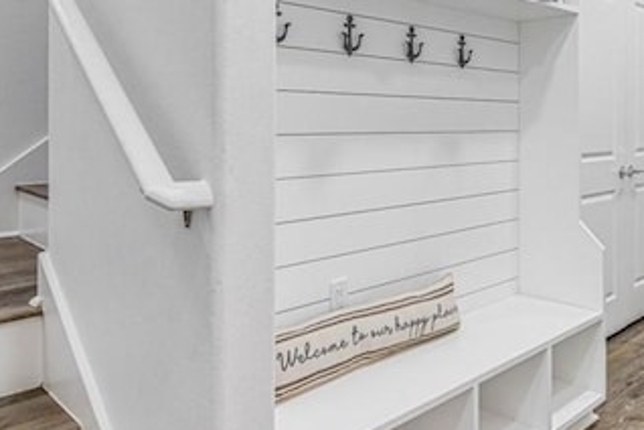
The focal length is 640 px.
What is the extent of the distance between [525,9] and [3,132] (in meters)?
2.14

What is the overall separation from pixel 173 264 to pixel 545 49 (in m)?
1.95

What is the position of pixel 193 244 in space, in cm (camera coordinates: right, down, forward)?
(-21, 5, 112)

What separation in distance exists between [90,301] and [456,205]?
56.4 inches

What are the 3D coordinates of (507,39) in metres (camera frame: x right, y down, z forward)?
(0.78, -0.73, 2.57)

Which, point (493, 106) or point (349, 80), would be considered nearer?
point (349, 80)

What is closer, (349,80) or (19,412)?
(19,412)

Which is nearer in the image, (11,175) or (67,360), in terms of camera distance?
(67,360)

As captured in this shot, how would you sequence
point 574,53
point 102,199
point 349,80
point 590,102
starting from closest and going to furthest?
point 102,199 < point 349,80 < point 574,53 < point 590,102

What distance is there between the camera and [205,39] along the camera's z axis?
1.04 metres

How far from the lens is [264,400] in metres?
1.18

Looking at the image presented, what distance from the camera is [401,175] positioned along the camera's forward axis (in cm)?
226

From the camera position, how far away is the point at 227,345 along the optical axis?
3.59 ft

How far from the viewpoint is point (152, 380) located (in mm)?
1282

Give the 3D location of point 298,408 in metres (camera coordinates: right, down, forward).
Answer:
(-0.06, 0.51, 1.80)

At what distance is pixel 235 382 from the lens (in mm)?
1117

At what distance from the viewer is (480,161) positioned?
2539 mm

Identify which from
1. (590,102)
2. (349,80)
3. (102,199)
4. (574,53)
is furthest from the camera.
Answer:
(590,102)

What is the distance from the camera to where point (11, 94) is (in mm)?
2702

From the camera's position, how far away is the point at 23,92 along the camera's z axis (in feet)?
8.95

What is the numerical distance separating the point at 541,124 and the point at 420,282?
33.7 inches

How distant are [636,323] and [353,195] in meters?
2.54

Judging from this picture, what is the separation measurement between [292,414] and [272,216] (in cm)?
80
